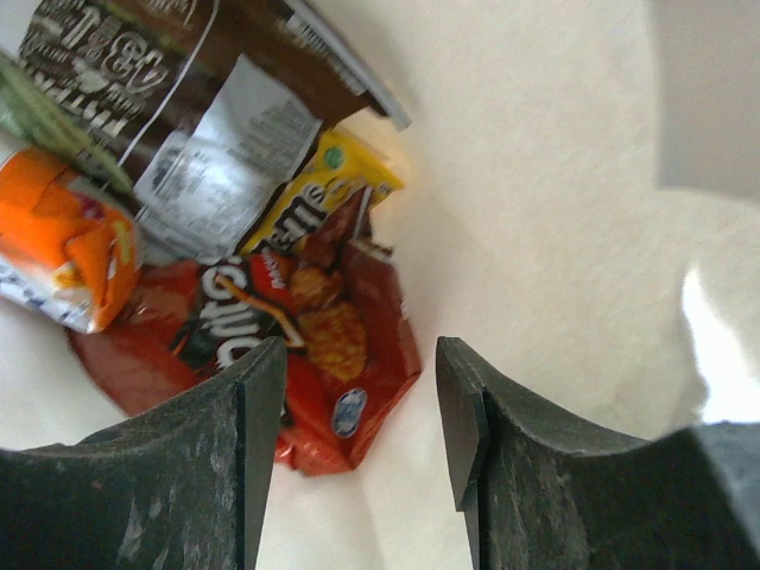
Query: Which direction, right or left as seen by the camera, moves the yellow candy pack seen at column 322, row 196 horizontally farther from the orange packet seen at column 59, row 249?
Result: Right
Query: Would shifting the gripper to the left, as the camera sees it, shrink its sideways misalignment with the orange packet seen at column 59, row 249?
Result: Yes
